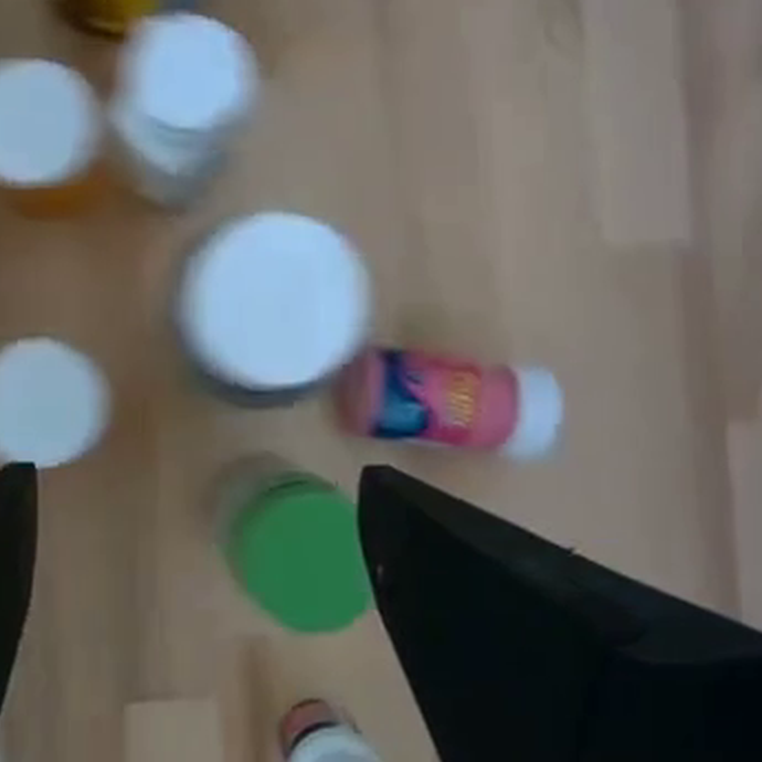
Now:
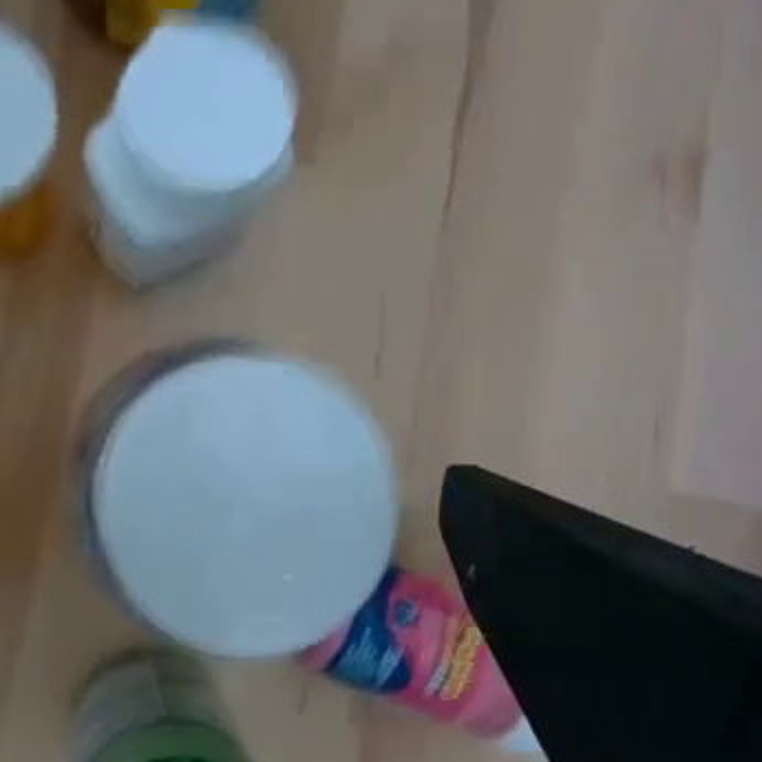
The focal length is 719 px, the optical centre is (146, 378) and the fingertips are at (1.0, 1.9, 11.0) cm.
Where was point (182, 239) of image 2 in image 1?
[196, 166]
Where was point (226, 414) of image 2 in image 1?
[256, 260]
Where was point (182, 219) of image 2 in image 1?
[194, 151]
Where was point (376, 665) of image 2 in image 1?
[407, 419]
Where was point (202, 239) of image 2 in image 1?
[209, 161]
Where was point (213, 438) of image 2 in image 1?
[252, 271]
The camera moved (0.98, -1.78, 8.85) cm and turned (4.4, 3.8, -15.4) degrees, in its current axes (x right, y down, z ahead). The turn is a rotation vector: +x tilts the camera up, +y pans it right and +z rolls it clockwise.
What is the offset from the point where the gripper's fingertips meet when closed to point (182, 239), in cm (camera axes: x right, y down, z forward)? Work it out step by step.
In image 1: (196, 166)
Lens distortion: small, but the parallax is too slight for a reliable depth
Estimated depth ≈ 17.2 cm
Right of the camera = (x - centre x) × depth / focal length = (182 - 146) × 17.2 / 719 = 0.9 cm
Down from the camera = (y - centre y) × depth / focal length = (239 - 378) × 17.2 / 719 = -3.3 cm
From the fingertips = (right, down, depth) - fingertips = (0.9, -3.3, 17.2) - (1.0, 1.9, 11.0) = (-0.1, -5.2, 6.2) cm
Between the fingers? no
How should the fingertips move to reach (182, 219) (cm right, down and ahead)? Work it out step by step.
In image 1: (194, 151)
Lens distortion: small, but the parallax is too slight for a reliable depth
Estimated depth ≈ 16.2 cm
Right of the camera = (x - centre x) × depth / focal length = (182 - 146) × 16.2 / 719 = 0.8 cm
Down from the camera = (y - centre y) × depth / focal length = (219 - 378) × 16.2 / 719 = -3.6 cm
From the fingertips = (right, down, depth) - fingertips = (0.8, -3.6, 16.2) - (1.0, 1.9, 11.0) = (-0.2, -5.5, 5.2) cm
Between the fingers? no
